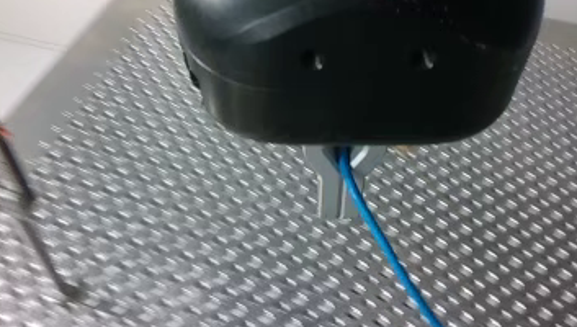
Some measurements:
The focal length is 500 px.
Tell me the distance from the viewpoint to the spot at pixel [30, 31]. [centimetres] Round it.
157 cm or so.
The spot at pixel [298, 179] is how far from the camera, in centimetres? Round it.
Approximately 44 cm.
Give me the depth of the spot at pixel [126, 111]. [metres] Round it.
The depth is 0.47 m.
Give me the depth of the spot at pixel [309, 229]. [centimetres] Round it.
About 40 cm from the camera.
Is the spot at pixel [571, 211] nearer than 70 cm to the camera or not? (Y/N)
Y
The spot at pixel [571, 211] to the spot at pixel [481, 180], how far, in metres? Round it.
It's about 0.08 m.
